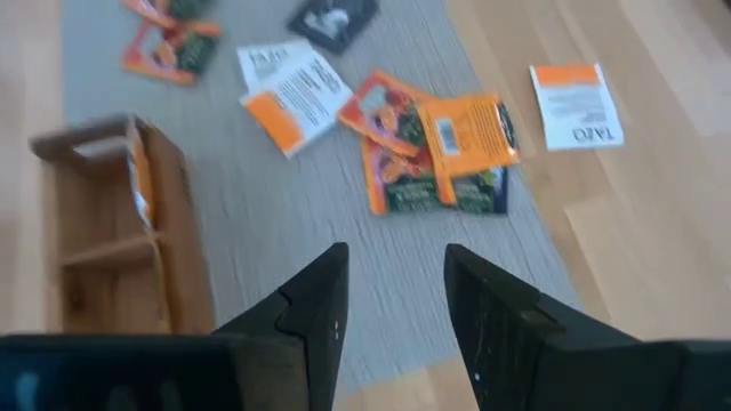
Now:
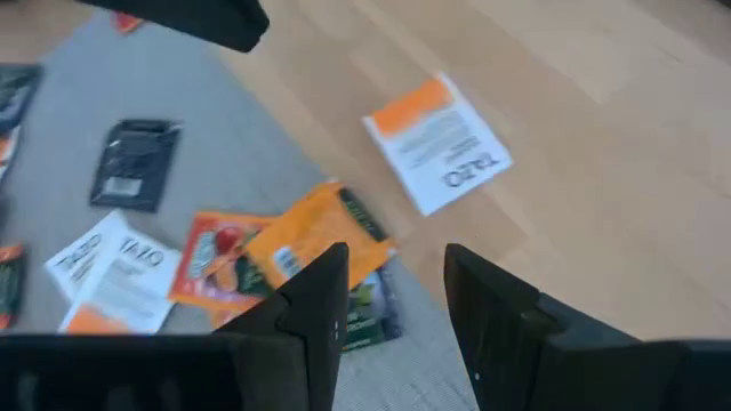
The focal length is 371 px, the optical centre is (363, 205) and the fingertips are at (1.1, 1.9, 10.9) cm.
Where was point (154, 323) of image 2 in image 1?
[317, 130]
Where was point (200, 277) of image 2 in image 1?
[368, 112]
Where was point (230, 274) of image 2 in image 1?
[393, 120]
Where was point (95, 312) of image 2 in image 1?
[274, 99]
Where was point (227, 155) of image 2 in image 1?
[412, 43]
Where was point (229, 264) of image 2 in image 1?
[394, 113]
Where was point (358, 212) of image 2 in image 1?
[505, 122]
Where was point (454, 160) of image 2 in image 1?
[585, 122]
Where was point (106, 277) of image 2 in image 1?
[291, 80]
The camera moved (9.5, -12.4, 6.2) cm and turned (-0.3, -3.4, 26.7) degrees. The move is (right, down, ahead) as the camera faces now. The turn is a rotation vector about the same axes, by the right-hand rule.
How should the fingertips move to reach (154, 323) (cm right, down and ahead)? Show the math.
Same point in image 1: (317, 130)
Lens distortion: small
Corrected for the turn = (317, 130) rotated by (0.3, 3.4, -26.7) degrees = (309, 152)
Disparity in y = 152 - 323 = -171 px
Pixels from centre = 152 - 205 = -53 px
Depth = (focal length * move down - pixels from centre * move ahead) / disparity = (371 * (-12.4) - (-53) * 6.2) / (-171) = (-4600.4 - (-328.6)) / (-171) = -4271.8 / (-171) = 25.0 cm
Right of the camera: about -14.2 cm
Down from the camera: about 8.1 cm
From the fingertips = (right, down, depth) - fingertips = (-14.2, 8.1, 25.0) - (1.1, 1.9, 10.9) = (-15.3, 6.2, 14.1) cm
Would closing now pinch that exact spot? no
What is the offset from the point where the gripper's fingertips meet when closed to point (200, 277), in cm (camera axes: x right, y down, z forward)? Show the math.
Same point in image 1: (368, 112)
Lens distortion: small
Corrected for the turn = (368, 112) rotated by (0.3, 3.4, -26.7) degrees = (346, 113)
Disparity in y = 113 - 277 = -164 px
Pixels from centre = 113 - 205 = -92 px
Depth = (focal length * move down - pixels from centre * move ahead) / disparity = (371 * (-12.4) - (-92) * 6.2) / (-164) = (-4600.4 - (-570.4)) / (-164) = -4030 / (-164) = 24.6 cm
Right of the camera: about -10.9 cm
Down from the camera: about 4.9 cm
From the fingertips = (right, down, depth) - fingertips = (-10.9, 4.9, 24.6) - (1.1, 1.9, 10.9) = (-12.0, 3.0, 13.7) cm
Would closing now pinch that exact spot? no
